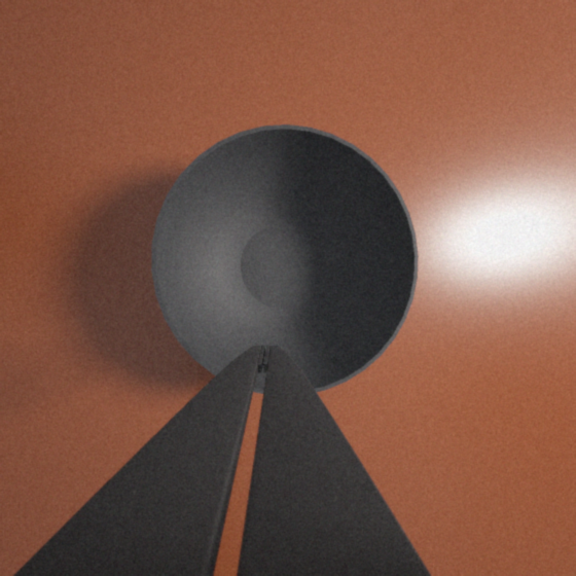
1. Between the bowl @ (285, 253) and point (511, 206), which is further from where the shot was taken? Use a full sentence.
Between point (511, 206) and the bowl @ (285, 253), the object deeper in the scene is point (511, 206).
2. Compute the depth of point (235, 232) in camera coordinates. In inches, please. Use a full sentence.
The distance between the lens and point (235, 232) is 9.5 inches.
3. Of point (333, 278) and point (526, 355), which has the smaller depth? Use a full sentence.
When point (333, 278) and point (526, 355) are compared by distance to the camera, the closer is point (333, 278).
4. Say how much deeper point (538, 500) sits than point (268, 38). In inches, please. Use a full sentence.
The depth offset of point (538, 500) relative to point (268, 38) is 2.5 inches.
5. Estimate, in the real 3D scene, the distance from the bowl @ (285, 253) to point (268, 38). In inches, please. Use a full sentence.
The direct distance between the bowl @ (285, 253) and point (268, 38) works out to 7.7 inches.
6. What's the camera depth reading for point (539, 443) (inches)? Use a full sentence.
The camera depth at point (539, 443) is 12.1 inches.
